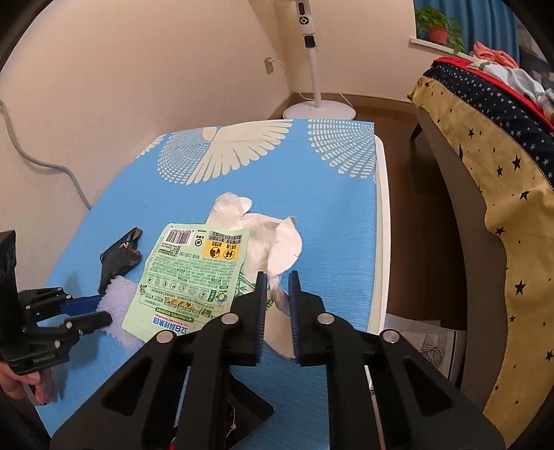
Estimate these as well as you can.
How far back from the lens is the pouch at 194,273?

164 mm

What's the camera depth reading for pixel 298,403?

99 mm

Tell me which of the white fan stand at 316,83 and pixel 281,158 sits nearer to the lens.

pixel 281,158

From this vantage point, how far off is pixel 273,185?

228 mm

